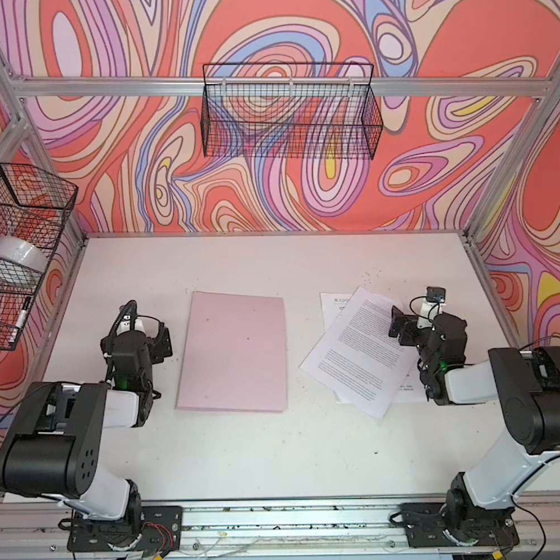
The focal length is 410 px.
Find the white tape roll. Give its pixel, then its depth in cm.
(14, 260), 73.0 cm
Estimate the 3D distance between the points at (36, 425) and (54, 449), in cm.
3.9
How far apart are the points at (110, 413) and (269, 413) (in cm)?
39.5
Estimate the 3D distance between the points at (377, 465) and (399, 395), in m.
0.164
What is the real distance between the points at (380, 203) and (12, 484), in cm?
108.1
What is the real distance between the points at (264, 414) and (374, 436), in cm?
23.6
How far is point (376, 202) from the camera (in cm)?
120.7
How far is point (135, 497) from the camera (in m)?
0.668
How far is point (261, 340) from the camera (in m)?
0.990
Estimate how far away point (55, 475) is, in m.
0.439
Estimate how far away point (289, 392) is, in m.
0.917
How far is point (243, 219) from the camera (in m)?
1.242
